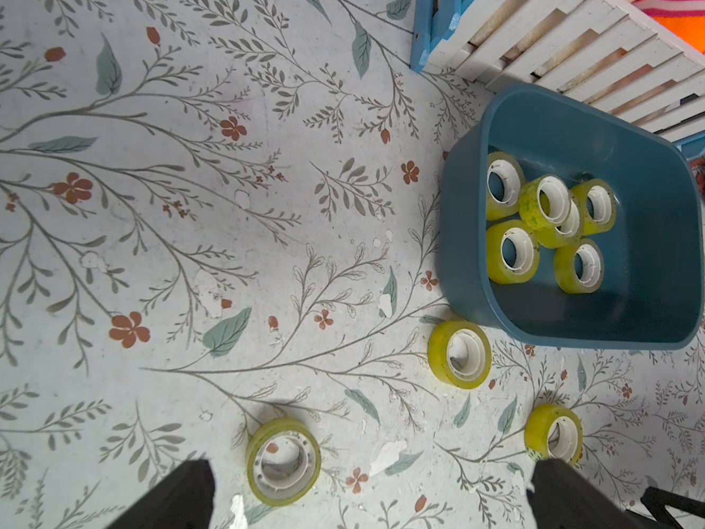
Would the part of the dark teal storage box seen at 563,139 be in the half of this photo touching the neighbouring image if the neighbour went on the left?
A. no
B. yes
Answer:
A
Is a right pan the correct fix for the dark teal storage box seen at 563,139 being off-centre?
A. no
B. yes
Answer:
B
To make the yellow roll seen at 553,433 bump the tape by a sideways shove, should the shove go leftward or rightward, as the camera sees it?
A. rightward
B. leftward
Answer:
B
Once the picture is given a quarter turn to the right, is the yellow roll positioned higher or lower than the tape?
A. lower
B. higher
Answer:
A
